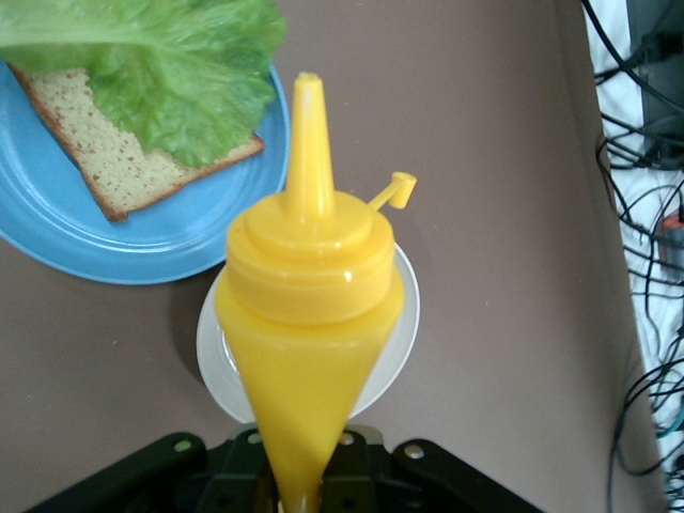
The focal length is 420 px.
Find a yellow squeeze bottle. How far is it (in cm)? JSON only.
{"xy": [310, 291], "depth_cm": 7.5}
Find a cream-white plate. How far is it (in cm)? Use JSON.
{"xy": [215, 358], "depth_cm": 32.7}
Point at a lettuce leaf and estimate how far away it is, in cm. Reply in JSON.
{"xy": [176, 68], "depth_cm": 23.7}
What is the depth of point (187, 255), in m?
0.300
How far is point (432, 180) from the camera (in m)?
0.390
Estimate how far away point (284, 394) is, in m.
0.089
